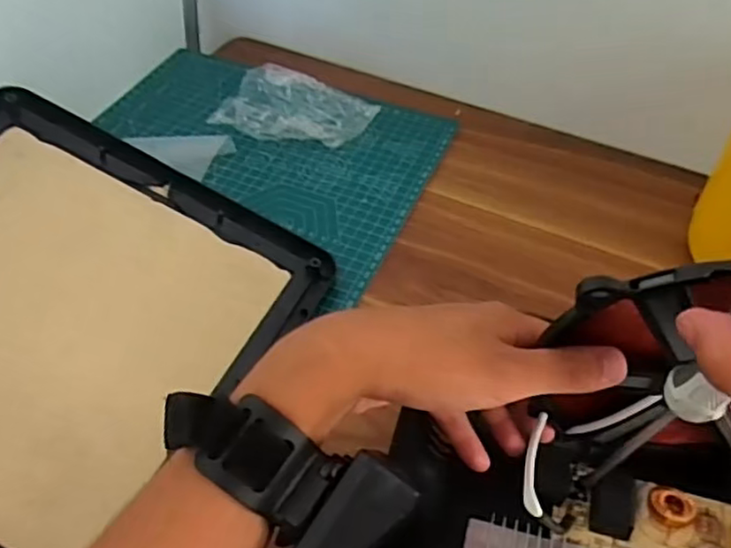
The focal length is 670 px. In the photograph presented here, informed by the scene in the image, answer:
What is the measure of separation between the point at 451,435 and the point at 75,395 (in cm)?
21.4

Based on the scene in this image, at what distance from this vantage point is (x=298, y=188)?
544 mm

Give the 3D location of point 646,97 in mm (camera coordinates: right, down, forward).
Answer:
(241, -151, 571)

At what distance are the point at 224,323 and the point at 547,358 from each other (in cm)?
22.3

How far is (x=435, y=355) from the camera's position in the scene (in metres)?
0.28

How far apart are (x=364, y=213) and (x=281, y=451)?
0.947ft

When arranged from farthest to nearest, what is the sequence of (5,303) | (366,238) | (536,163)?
(536,163), (366,238), (5,303)

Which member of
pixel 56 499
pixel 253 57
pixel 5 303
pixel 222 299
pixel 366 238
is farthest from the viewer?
pixel 253 57

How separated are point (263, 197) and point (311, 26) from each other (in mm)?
260

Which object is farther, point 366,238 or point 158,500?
point 366,238

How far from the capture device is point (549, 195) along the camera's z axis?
54.6 centimetres

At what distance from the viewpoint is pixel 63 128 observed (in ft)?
1.58

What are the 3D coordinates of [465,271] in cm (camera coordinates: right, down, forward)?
(7.4, -0.2, 49.1)

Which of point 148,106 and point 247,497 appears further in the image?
point 148,106

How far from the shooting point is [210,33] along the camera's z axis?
2.301 ft

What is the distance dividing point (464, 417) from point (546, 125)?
0.35 m

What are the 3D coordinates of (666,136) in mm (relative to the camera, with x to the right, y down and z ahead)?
(257, -118, 570)

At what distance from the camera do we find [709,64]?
54.6cm

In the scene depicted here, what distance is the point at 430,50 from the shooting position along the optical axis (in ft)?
2.17

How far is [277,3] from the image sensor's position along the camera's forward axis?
0.69 metres

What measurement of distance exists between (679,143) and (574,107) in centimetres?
9.4

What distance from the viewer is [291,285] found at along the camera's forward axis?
0.46 meters

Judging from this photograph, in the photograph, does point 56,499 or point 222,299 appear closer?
point 56,499
